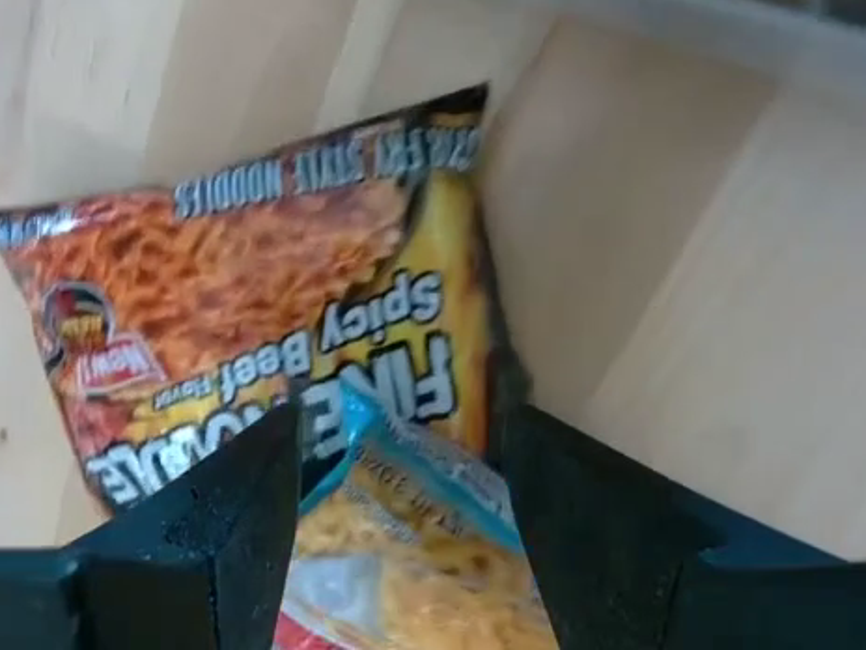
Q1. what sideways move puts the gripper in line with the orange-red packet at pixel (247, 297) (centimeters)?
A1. left: 3.3 cm

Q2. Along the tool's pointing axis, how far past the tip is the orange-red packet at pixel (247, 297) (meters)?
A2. 0.040 m

